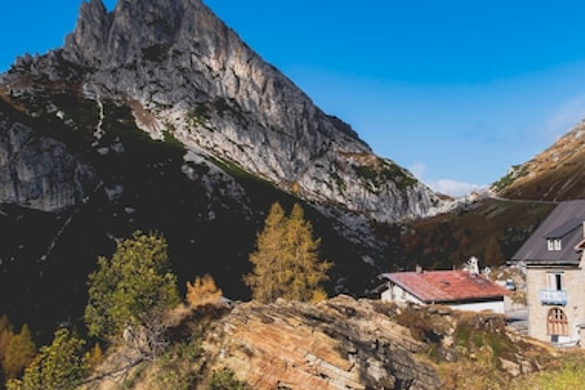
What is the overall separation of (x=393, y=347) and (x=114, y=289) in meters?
20.4

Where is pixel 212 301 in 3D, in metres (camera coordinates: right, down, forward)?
(-4.92, 6.71, 37.51)

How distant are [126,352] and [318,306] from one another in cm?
1247

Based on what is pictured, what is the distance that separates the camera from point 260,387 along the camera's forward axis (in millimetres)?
27274

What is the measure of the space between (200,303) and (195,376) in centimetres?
917

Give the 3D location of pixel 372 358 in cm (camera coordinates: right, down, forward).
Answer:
(406, 832, 2966)

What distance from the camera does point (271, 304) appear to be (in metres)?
34.0

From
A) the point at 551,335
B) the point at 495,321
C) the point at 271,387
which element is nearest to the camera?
the point at 271,387

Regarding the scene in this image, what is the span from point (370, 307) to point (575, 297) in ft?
76.4

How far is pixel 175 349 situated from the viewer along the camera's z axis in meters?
31.3

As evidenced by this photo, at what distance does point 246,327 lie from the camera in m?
29.9

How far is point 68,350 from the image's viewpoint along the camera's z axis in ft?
231

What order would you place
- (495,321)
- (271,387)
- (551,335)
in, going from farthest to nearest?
(551,335), (495,321), (271,387)

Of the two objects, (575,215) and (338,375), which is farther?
(575,215)

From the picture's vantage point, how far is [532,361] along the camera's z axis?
34126 millimetres

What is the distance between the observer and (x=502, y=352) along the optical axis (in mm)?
34546

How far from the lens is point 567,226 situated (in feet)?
185

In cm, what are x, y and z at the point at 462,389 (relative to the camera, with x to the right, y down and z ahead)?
(876, 1001, 2959)

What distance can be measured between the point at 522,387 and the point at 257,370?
14473 millimetres

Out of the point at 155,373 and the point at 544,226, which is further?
the point at 544,226

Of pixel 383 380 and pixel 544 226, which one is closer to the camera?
pixel 383 380

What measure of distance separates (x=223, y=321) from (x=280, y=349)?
15.4 feet

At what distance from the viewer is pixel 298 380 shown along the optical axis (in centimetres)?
2758
